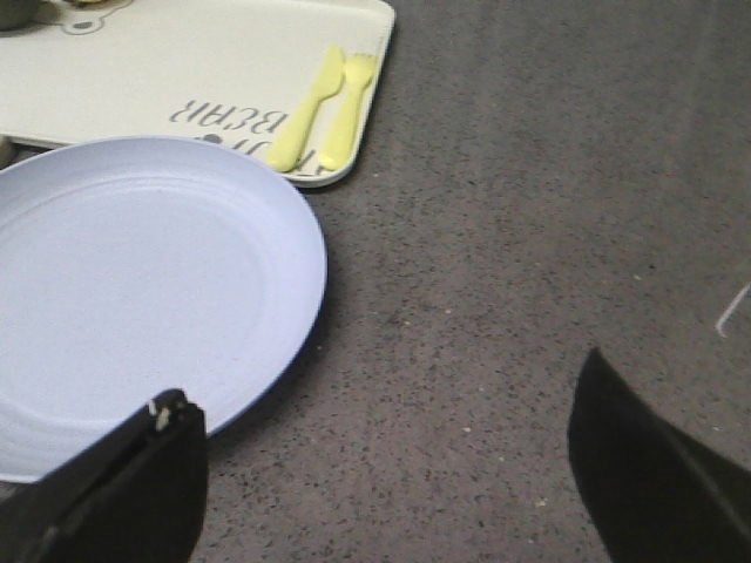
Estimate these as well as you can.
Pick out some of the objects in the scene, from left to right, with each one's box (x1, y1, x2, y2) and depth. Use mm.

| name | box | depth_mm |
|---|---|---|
| white tray | [0, 0, 395, 188] | 476 |
| yellow plastic knife | [265, 46, 345, 172] | 407 |
| yellow plastic fork | [319, 54, 378, 170] | 472 |

